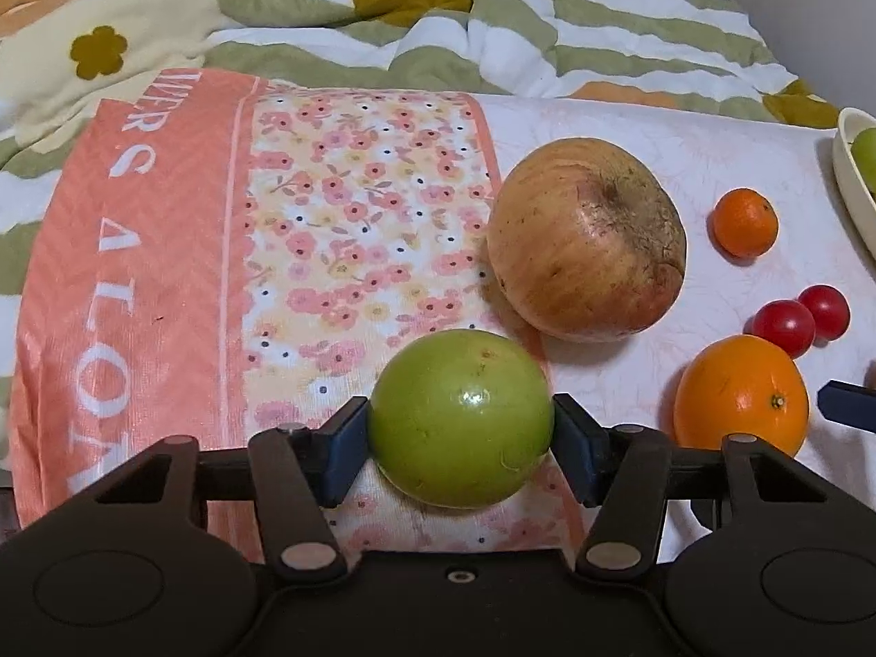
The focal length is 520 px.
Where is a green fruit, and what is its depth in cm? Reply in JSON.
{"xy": [461, 406], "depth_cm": 12.3}
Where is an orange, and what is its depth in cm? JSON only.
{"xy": [742, 384], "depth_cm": 16.0}
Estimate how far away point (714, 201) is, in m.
0.260
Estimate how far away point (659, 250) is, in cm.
15.7
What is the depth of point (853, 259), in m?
0.281
